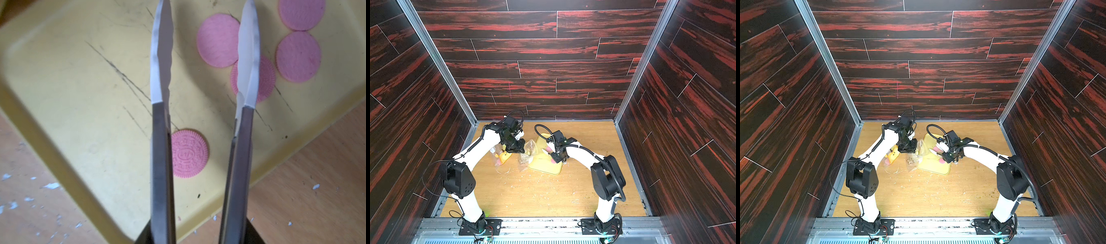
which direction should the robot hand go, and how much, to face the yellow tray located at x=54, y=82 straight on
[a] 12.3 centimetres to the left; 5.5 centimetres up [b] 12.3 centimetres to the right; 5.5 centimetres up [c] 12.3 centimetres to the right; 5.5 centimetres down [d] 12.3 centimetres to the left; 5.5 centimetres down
[a] 12.3 centimetres to the left; 5.5 centimetres up
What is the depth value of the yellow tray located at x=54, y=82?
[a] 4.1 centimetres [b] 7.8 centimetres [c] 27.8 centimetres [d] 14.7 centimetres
[d] 14.7 centimetres
